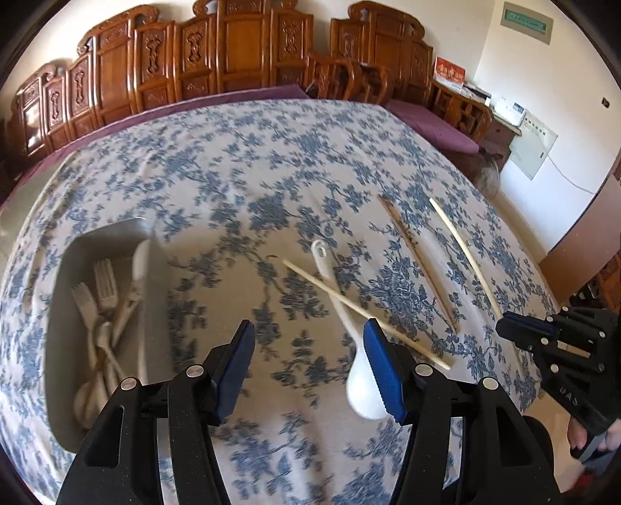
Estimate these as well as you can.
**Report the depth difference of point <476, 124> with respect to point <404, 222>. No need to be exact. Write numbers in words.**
Sixty-one centimetres.

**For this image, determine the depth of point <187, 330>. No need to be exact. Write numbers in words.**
Eighteen centimetres.

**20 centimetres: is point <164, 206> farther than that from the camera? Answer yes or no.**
Yes.

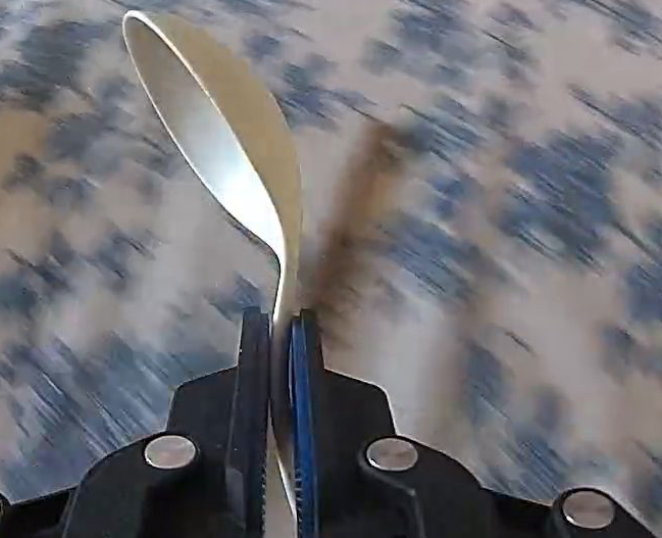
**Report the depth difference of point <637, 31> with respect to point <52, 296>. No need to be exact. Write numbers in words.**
Seven centimetres.

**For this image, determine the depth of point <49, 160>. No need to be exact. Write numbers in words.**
Twenty-three centimetres.

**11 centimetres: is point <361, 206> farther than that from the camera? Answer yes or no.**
Yes.

